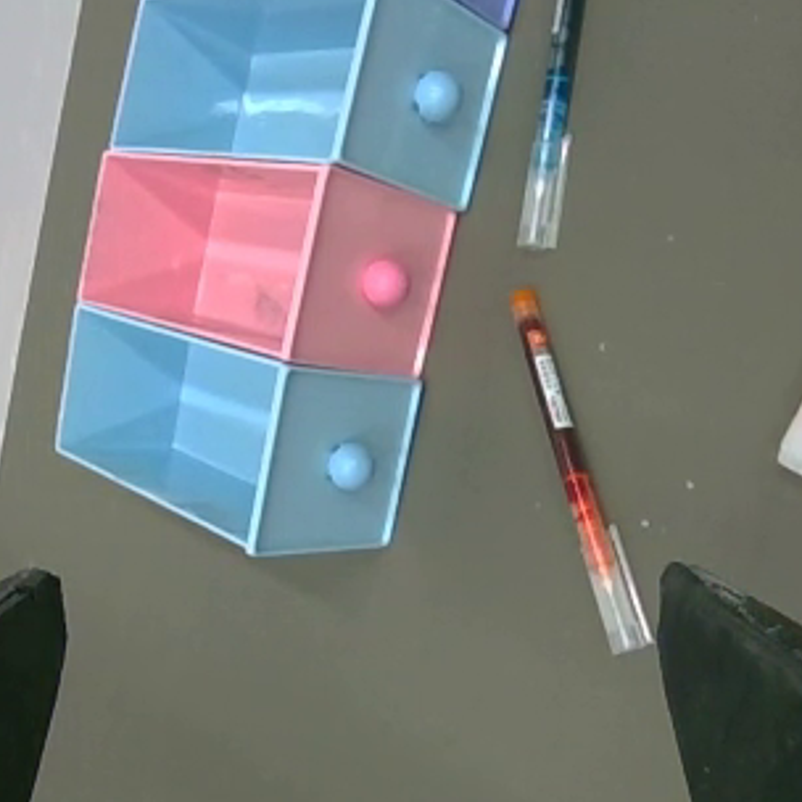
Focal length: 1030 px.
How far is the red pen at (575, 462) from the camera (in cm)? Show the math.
Real size ≈ 14.2 cm
Opposite edges: (521, 290), (634, 650)
Size in pixels = √((634 − 521)² + (650 − 290)²) = 377 px
Distance from the camera = focal length × real size / size in pixels = 1030 × 14.2 / 377 = 38.8 cm
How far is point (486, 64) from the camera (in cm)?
41.5
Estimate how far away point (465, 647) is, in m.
0.413
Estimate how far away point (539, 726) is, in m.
0.386
